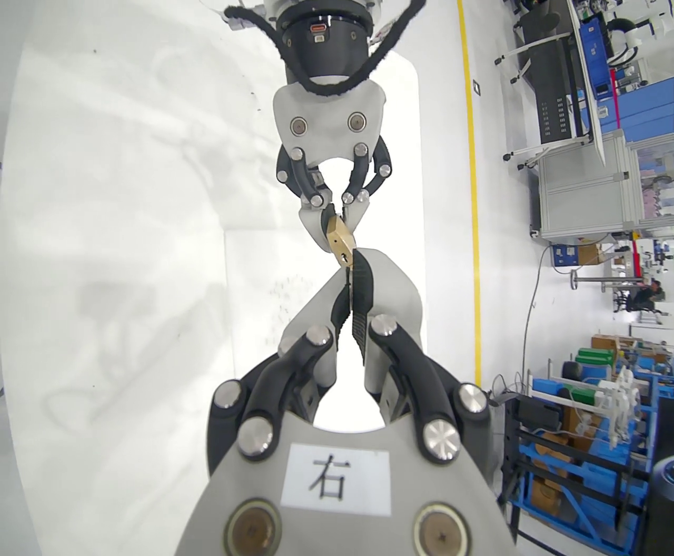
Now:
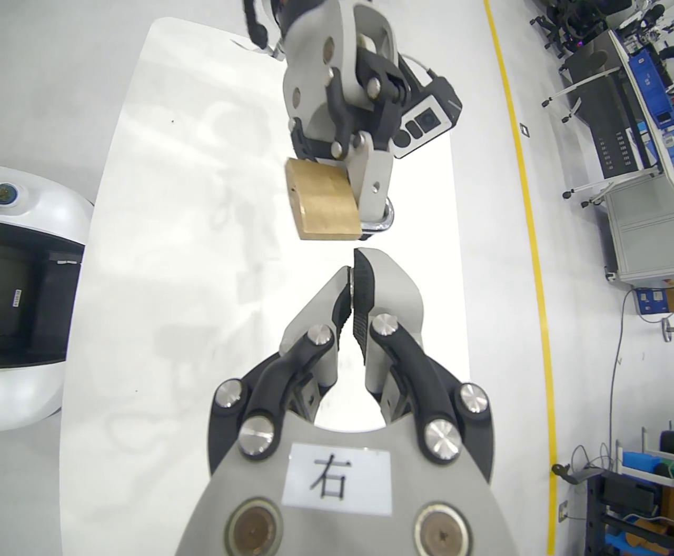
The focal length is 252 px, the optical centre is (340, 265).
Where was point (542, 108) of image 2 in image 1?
[494, 66]
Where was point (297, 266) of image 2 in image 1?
[264, 231]
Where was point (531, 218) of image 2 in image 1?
[474, 178]
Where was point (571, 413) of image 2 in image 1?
[493, 348]
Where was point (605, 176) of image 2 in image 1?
[542, 141]
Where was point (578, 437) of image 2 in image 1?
[498, 367]
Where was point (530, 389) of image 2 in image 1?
[462, 331]
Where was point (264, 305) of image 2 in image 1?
[231, 276]
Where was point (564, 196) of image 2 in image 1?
[504, 158]
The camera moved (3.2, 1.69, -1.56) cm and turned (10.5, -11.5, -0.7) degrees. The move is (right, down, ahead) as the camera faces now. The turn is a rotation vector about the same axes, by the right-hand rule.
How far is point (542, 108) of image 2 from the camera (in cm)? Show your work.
In image 1: (494, 66)
Lens distortion: too large to triangulate
Estimated depth ≈ 238.3 cm
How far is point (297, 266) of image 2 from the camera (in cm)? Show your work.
In image 1: (264, 231)
Lens distortion: small
Without the rotation = (264, 231) rotated by (-10.5, 11.5, 0.7) degrees = (317, 277)
Shift in x = 317 - 297 = 20 px
Pixels from centre = 317 - 340 = -23 px
Depth = (focal length × move right - pixels from centre × move ahead) / shift = (252 × 3.2 - (-23) × (-1.56)) / 20 = (806.4 - 35.88) / 20 = 770.52 / 20 = 38.5 cm
